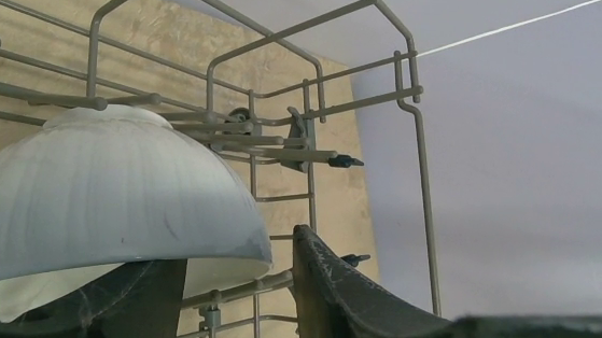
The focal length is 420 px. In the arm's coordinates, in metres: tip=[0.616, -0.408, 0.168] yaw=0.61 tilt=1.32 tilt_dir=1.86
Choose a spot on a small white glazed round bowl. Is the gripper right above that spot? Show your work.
Small white glazed round bowl: pixel (108, 189)
Where the gripper would land: (239, 234)
Gap right in the picture ≈ -0.048 m
Gap up in the picture ≈ 0.007 m
Picture right, in the arm's axes = (cos(yaw), sin(yaw)) = (cos(0.61), sin(0.61)) = (0.820, 0.573)
Picture up, in the arm's axes = (-sin(yaw), cos(yaw)) = (-0.573, 0.820)
Move = gap right × picture right + gap up × picture up = -0.048 × (0.820, 0.573) + 0.007 × (-0.573, 0.820) = (-0.043, -0.022) m
Target = tip + move = (0.616, -0.408) + (-0.043, -0.022) = (0.573, -0.430) m
Length of the move = √((-0.043)² + (-0.022)²) = 0.048 m
Lined up (within 0.02 m)? 0.048 ≥ 0.02, so no
